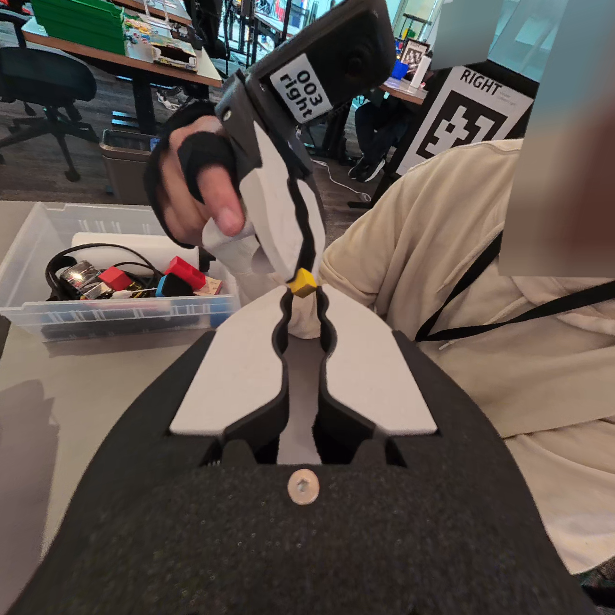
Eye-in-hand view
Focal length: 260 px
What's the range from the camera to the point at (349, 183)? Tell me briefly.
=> From the lens, the point at (349, 183) is about 2760mm away.
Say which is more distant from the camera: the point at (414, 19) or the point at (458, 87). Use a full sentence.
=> Of the point at (414, 19) and the point at (458, 87), the one farther from the camera is the point at (414, 19).
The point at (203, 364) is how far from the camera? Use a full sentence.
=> Relative to the camera, the point at (203, 364) sits at a depth of 81mm.
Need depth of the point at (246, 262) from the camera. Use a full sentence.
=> Relative to the camera, the point at (246, 262) sits at a depth of 276mm.
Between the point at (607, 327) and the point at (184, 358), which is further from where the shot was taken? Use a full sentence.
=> Of the point at (184, 358) and the point at (607, 327), the camera is farther from the point at (607, 327).
